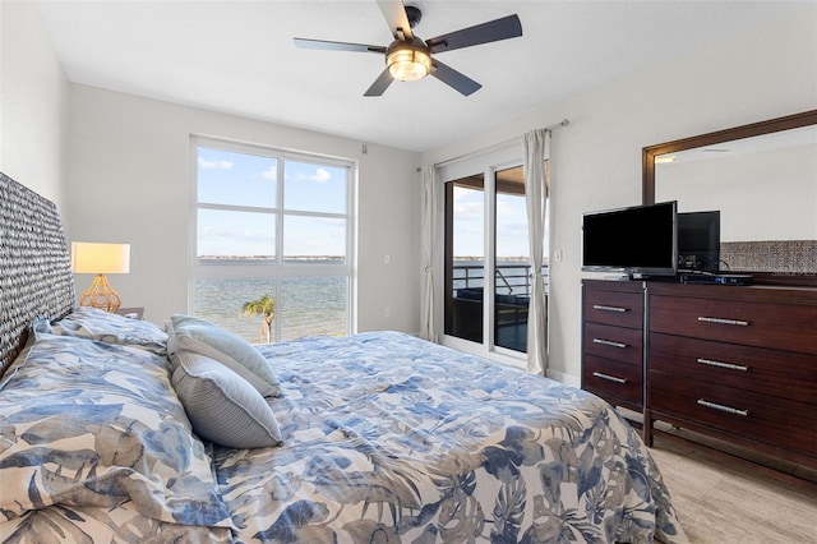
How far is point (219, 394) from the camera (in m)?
1.109
